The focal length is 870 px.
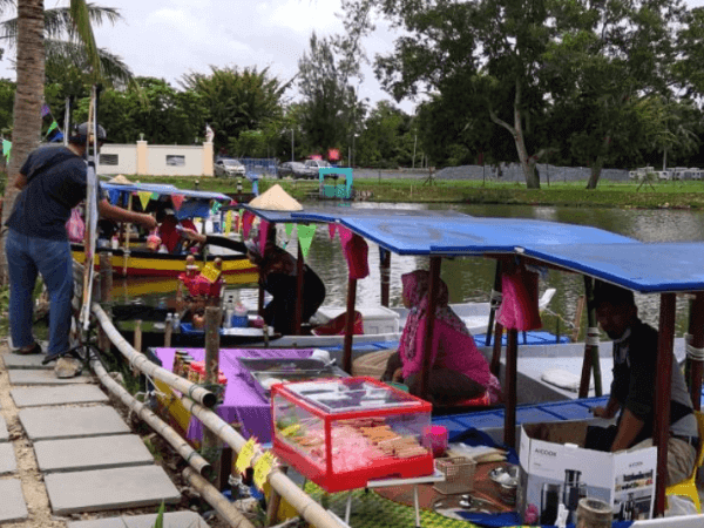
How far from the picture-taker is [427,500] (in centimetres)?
512

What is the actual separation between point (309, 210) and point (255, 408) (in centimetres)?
461

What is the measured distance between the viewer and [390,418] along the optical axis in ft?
14.8

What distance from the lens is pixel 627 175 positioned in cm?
7188

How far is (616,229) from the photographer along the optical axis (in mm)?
32688

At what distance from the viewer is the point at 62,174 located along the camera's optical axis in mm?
7367

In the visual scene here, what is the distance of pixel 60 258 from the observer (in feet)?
24.6

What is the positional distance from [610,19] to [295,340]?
4098 cm

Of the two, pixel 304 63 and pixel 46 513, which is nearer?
pixel 46 513

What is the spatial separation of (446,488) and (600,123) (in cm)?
4454

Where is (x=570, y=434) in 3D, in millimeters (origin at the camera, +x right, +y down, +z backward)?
(1471, 1147, -5844)

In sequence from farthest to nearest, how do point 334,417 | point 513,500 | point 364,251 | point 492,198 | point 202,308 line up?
point 492,198, point 202,308, point 364,251, point 513,500, point 334,417

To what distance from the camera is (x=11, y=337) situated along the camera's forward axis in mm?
8070

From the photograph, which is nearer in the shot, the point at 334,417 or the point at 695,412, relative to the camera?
the point at 334,417

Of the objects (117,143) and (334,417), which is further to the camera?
(117,143)

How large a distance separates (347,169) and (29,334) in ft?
121

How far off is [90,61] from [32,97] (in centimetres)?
388

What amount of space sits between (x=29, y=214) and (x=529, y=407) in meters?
4.49

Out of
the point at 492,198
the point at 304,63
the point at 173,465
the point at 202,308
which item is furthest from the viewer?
the point at 304,63

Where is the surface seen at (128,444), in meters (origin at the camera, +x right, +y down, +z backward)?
(-1.52, 1.22, -5.91)

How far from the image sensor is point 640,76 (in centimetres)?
4612

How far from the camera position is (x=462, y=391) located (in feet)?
23.0

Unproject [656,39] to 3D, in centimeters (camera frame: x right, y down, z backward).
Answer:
(1587, -1171, -4531)
